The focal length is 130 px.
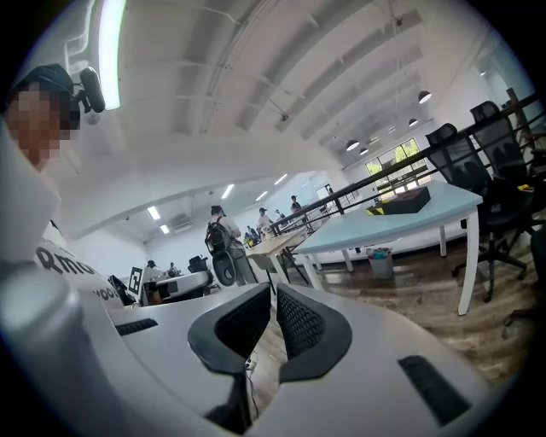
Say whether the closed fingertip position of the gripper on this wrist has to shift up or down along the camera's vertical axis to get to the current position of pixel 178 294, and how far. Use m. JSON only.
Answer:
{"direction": "down", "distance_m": 0.068}

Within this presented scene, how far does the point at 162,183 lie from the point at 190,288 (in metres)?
2.31

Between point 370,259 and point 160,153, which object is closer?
point 370,259

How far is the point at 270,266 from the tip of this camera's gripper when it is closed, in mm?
1538

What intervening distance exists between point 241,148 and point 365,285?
3414mm

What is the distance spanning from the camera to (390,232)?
1.629ft

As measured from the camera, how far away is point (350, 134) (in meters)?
5.04

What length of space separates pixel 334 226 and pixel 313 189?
541.4 cm

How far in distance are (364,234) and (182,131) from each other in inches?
128.26

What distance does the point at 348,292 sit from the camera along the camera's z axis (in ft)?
3.82

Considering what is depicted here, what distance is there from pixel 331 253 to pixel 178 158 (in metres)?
3.21

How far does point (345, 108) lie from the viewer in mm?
3400

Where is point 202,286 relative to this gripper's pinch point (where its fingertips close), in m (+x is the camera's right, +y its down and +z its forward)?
(-0.107, 0.056, 0.074)

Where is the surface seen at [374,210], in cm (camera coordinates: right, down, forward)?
(72.9, -6.2, 77.7)

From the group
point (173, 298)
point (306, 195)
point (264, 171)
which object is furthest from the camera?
point (306, 195)

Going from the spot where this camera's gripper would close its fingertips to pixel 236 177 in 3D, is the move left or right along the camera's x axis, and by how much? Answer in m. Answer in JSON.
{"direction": "left", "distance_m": 0.725}

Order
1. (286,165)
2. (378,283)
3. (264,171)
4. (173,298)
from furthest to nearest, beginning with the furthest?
(286,165) > (264,171) > (378,283) > (173,298)

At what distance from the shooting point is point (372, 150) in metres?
5.41

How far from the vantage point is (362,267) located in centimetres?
141.4

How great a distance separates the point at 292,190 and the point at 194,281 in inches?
255.25

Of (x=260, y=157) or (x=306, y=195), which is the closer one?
(x=260, y=157)

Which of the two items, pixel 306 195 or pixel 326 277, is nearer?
pixel 326 277

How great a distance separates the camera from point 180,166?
6.153 feet

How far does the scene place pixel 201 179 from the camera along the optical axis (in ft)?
6.77

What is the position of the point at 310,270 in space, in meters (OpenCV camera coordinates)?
(0.332, 0.451, 1.049)

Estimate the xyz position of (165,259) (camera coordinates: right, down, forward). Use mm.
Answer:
(-4679, 1738, 4516)

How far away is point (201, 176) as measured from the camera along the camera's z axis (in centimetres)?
207.7
